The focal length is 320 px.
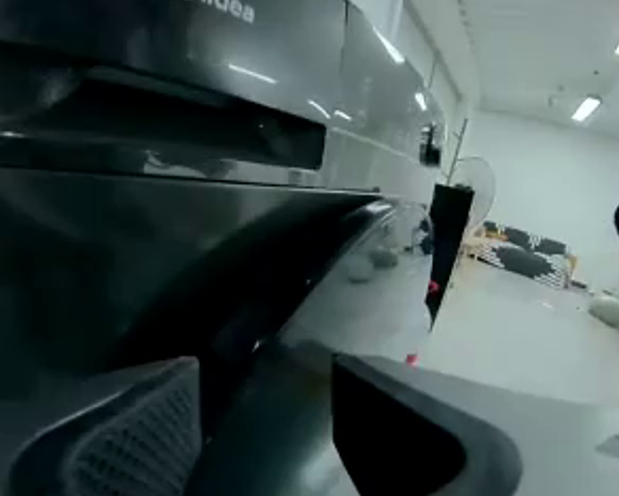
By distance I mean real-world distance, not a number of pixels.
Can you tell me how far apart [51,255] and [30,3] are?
0.292 ft

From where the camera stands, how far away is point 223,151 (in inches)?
5.55

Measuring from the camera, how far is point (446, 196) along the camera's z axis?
205.1 centimetres

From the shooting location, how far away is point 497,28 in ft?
9.084

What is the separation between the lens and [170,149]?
119 millimetres

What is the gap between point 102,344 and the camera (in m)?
0.127

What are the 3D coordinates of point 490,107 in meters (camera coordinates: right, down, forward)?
(3.242, -2.365, 4.951)

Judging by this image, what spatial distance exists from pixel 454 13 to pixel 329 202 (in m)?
3.709

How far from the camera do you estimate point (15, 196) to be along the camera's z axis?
80 mm

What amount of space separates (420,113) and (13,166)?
0.357m

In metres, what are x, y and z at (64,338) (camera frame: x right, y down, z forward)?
(-0.099, 0.041, 0.109)

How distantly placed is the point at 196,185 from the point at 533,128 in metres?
6.236

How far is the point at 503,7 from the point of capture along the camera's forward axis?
7.695 feet

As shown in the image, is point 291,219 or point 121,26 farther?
point 291,219

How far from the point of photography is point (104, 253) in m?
0.112

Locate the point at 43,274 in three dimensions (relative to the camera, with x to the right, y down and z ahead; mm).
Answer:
(-98, 13, 96)

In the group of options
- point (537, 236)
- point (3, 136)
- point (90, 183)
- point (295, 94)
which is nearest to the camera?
point (3, 136)

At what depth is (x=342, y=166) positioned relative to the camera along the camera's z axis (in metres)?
0.221

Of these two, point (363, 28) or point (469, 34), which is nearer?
point (363, 28)

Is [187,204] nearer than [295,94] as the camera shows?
Yes

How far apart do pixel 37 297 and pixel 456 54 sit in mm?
4547

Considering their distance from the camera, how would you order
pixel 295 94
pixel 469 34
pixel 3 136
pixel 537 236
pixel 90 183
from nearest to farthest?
1. pixel 3 136
2. pixel 90 183
3. pixel 295 94
4. pixel 469 34
5. pixel 537 236

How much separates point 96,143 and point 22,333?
0.081m
